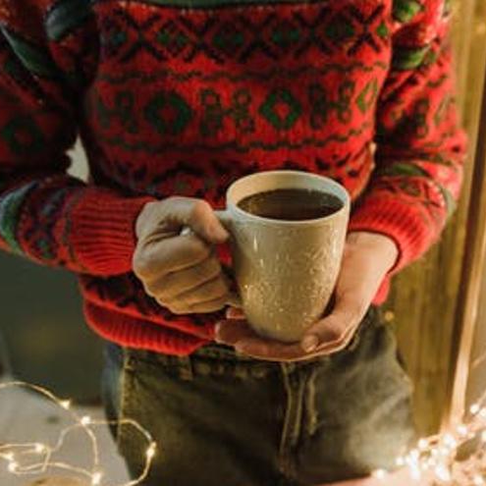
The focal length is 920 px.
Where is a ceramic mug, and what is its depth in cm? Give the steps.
Position in the image: (284, 255)
Edges: (284, 171), (284, 340)
Apparent span = 340 − 171 = 169 px
Physical span ≈ 12.5 cm
Depth = focal length × physical span ÷ apparent span = 920 × 12.5 ÷ 169 = 68.0 cm
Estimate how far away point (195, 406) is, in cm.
94.3
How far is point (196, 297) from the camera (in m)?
0.72
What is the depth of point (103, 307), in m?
0.93
